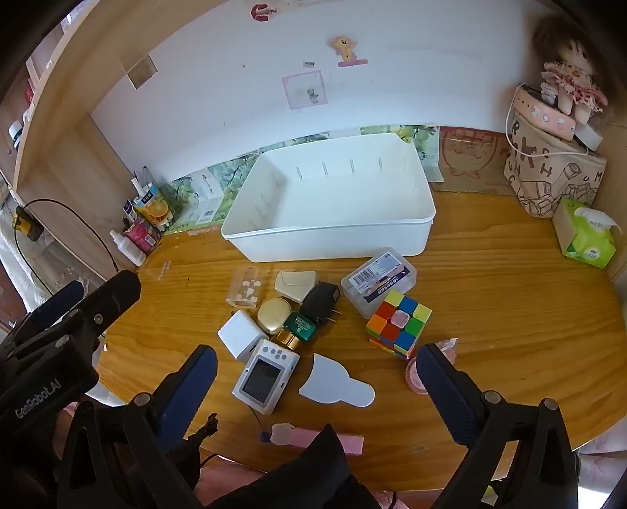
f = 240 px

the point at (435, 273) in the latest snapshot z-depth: 30.7 centimetres
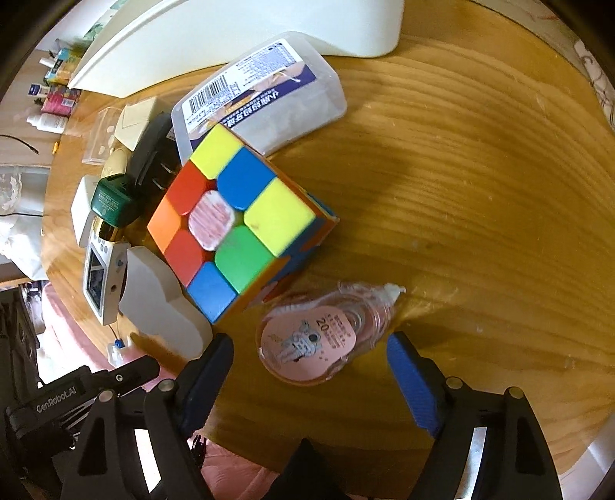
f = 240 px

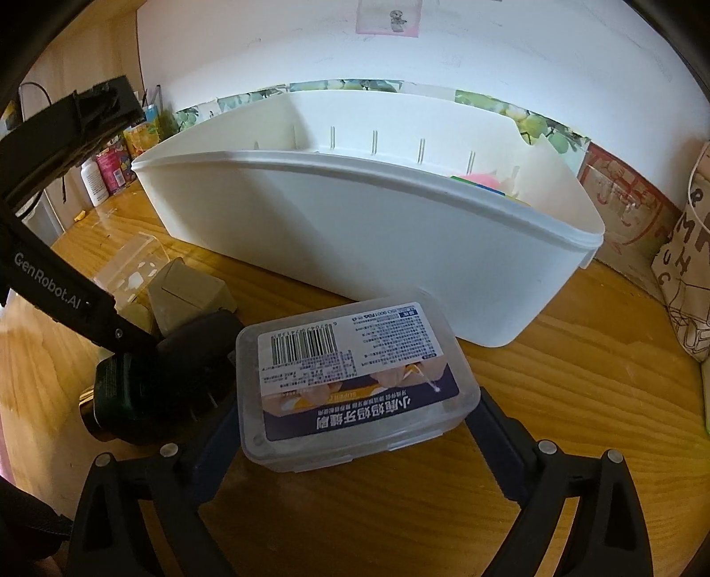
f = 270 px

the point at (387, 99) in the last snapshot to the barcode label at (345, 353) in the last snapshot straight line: 28.9 centimetres
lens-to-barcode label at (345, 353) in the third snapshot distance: 9.6 centimetres
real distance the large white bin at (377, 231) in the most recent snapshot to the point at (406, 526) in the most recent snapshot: 12.0 centimetres
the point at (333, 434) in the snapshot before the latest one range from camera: 13.4 centimetres
